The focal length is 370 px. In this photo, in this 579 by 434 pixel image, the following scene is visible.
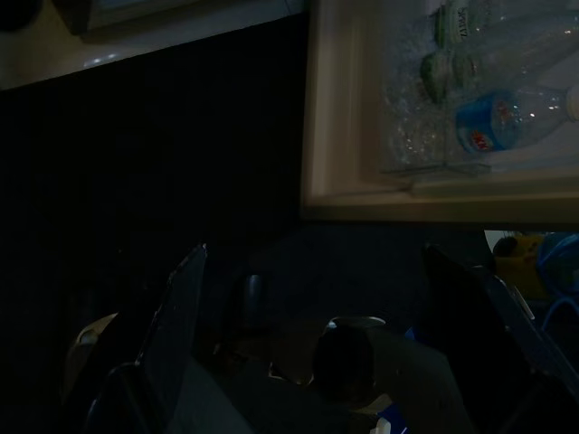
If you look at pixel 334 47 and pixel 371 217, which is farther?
pixel 334 47

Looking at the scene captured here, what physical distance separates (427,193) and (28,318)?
581 millimetres

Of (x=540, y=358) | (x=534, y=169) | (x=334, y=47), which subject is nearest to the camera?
(x=540, y=358)

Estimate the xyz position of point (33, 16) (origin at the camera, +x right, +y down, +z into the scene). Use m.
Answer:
(-0.376, -0.288, 0.521)

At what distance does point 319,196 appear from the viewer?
2.209 feet

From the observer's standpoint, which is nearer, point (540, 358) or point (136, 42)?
point (540, 358)

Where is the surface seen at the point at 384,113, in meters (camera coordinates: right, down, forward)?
(0.112, -0.128, 0.454)

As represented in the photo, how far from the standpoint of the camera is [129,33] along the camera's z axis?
0.593m

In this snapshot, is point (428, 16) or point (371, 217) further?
point (371, 217)

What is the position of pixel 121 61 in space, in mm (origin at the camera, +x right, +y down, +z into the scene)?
(-282, -253, 592)

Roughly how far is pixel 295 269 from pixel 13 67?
0.577 m

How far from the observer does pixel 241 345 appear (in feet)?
2.092

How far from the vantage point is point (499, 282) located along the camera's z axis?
0.270 feet

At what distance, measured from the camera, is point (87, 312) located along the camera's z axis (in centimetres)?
55.9

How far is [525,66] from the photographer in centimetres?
32.8

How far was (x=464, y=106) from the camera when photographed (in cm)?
36.3

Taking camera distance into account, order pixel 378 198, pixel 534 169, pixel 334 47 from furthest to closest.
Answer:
pixel 334 47 > pixel 378 198 > pixel 534 169

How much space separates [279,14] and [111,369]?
82.4 cm

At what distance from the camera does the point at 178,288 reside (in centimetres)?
8.6

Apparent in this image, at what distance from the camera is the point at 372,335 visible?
1.290 feet

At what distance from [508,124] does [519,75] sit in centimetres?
4.4

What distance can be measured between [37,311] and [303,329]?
1.269 feet

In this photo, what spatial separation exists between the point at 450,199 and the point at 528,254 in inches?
29.39
